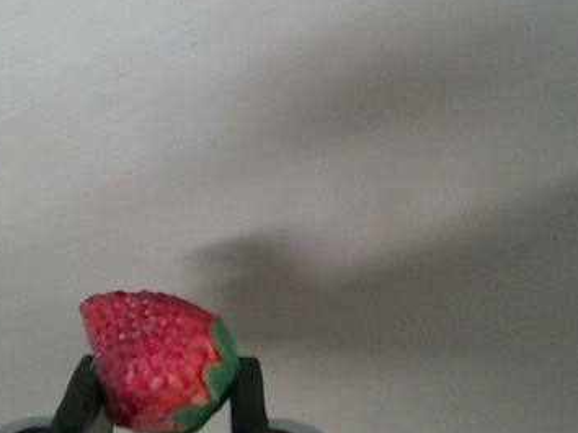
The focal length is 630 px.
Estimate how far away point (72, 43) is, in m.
0.196
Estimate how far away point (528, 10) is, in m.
0.174
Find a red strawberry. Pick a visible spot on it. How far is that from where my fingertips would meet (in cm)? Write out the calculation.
Where the fingertips would meet: at (173, 394), depth ≈ 16.4 cm
Red strawberry: at (165, 353), depth ≈ 13.8 cm
Ahead = object depth − fingertip depth = 13.8 − 16.4 = -2.6 cm
Right of the fingertips ≈ 0.0 cm
Down from the fingertips ≈ -1.8 cm
Distance = √(ahead² + right² + down²) = √((-2.6)² + 0.0² + (-1.8)²) = 3.2 cm
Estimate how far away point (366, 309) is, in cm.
19.9
